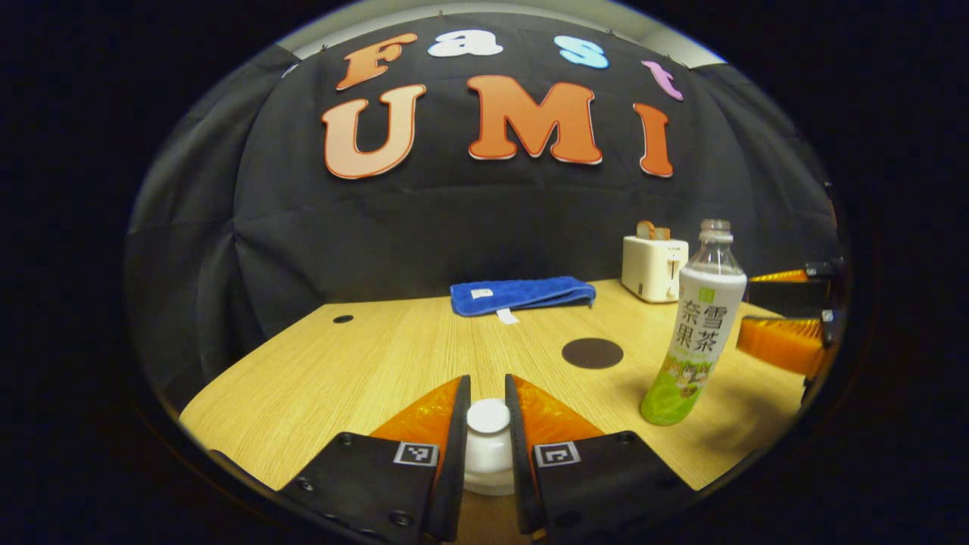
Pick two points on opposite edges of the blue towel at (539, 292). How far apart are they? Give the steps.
Real span ~ 34.5 cm
Opposite edges: (452, 300), (594, 288)
Span in pixels = sqrt((594 - 452)**2 + (300 - 288)**2) = 143 px
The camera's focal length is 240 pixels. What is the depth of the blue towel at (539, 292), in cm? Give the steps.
Distance = focal length * real span / span in pixels = 240 * 34.5 / 143 = 57.9 cm
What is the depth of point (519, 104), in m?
0.47
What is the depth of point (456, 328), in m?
0.49
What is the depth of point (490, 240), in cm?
61.8
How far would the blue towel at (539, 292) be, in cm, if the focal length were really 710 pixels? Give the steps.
Distance = focal length * real span / span in pixels = 710 * 34.5 / 143 = 171.3 cm
